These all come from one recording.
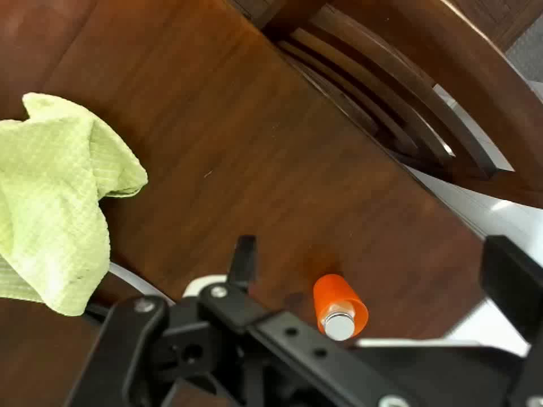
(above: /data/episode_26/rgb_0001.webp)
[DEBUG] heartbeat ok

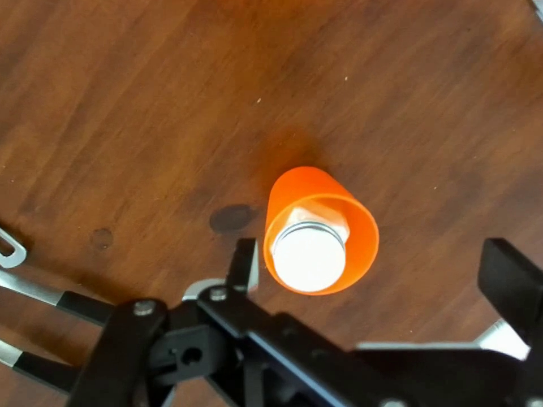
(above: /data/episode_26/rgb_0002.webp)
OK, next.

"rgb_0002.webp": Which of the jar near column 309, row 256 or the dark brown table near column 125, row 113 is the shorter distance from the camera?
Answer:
jar
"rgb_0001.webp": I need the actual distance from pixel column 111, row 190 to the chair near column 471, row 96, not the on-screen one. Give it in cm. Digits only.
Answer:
43.9
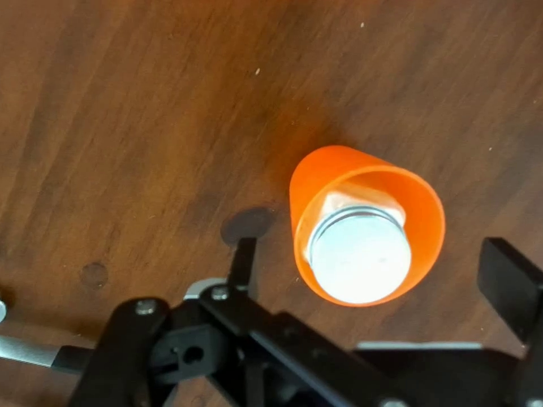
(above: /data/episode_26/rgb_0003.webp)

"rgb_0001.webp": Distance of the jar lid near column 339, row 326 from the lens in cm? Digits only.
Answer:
58.1
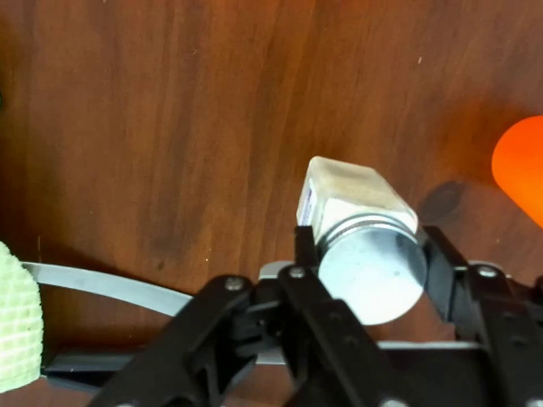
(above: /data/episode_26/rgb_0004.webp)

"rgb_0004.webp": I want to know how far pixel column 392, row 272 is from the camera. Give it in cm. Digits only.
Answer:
15.5
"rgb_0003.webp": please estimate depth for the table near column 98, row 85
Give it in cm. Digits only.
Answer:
24.0
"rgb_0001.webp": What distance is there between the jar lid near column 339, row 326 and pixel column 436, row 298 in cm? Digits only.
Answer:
24.7
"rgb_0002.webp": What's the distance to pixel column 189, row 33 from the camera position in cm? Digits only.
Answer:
28.9
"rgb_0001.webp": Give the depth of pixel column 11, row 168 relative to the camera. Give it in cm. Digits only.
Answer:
51.1
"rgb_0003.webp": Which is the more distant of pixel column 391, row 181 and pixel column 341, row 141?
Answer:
pixel column 341, row 141
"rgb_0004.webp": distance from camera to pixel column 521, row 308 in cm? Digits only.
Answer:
9.7
